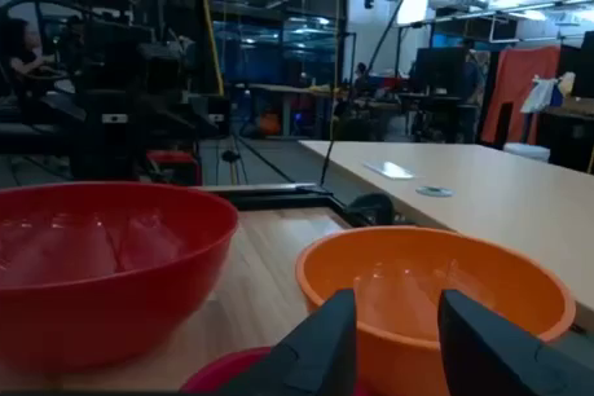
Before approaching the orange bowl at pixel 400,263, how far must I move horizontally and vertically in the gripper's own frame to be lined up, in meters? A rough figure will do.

Right: 0.04m; down: 0.13m

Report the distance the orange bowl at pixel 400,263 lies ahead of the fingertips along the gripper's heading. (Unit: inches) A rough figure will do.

12in

